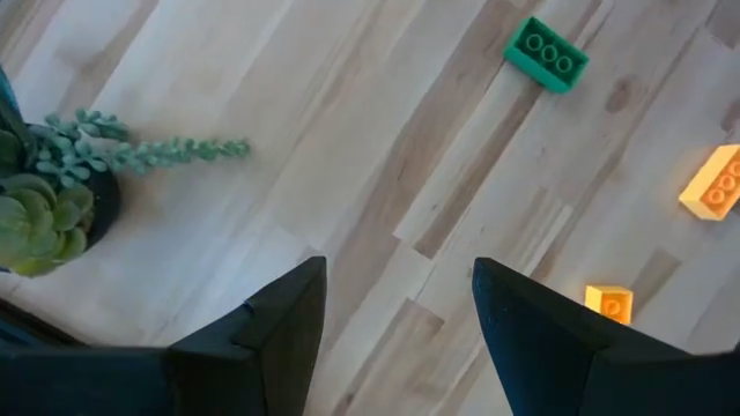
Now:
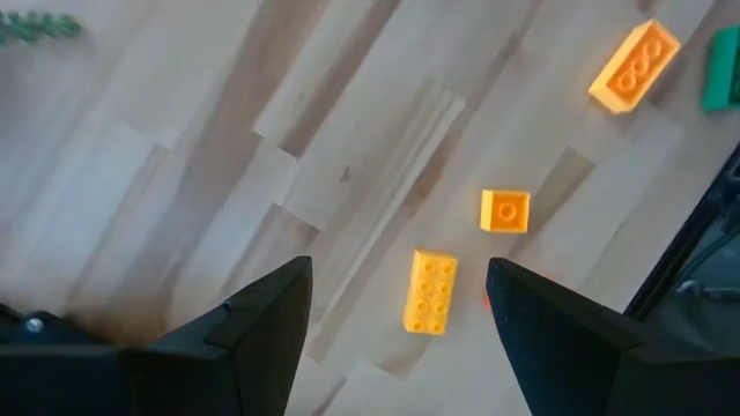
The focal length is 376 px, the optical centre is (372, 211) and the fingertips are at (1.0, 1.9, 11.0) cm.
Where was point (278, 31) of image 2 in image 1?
[418, 149]
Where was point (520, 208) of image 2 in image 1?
[624, 305]
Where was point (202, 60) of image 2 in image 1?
[352, 173]
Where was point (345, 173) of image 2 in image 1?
[469, 271]
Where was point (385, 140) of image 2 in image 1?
[505, 241]
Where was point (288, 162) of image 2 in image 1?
[422, 261]
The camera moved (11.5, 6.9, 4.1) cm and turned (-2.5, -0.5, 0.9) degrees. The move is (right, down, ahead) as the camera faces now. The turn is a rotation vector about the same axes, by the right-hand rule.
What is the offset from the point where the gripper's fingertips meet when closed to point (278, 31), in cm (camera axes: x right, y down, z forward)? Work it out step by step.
Match in image 1: (418, 149)
Lens distortion: small
Corrected for the turn = (418, 149) rotated by (2.5, 0.5, -0.9) degrees = (421, 131)
Parallax in x = 421 - 278 = 143 px
Pixels from centre = 421 - 372 = 49 px
Depth = (focal length * move right - pixels from centre * move ahead) / parallax = (376 * 11.5 - 49 * 4.1) / 143 = (4324 - 200.9) / 143 = 4123.1 / 143 = 28.8 cm
Right of the camera ≈ -7.3 cm
Down from the camera ≈ -13.9 cm
From the fingertips = (right, down, depth) - fingertips = (-7.3, -13.9, 28.8) - (1.0, 1.9, 11.0) = (-8.3, -15.8, 17.8) cm
Would the fingertips close on that exact spot? no
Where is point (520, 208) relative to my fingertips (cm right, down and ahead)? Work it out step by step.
Match in image 1: (624, 305)
Lens distortion: small
Corrected for the turn = (624, 305) rotated by (2.5, 0.5, -0.9) degrees = (628, 284)
Parallax in x = 628 - 520 = 108 px
Pixels from centre = 628 - 372 = 256 px
Depth = (focal length * move right - pixels from centre * move ahead) / parallax = (376 * 11.5 - 256 * 4.1) / 108 = (4324 - 1049.6) / 108 = 3274.4 / 108 = 30.3 cm
Right of the camera = (x - centre x) * depth / focal length = (520 - 372) * 30.3 / 376 = 11.9 cm
Down from the camera = (y - centre y) * depth / focal length = (208 - 211) * 30.3 / 376 = -0.2 cm
From the fingertips = (right, down, depth) - fingertips = (11.9, -0.2, 30.3) - (1.0, 1.9, 11.0) = (10.9, -2.1, 19.3) cm
Would the fingertips close on that exact spot? no
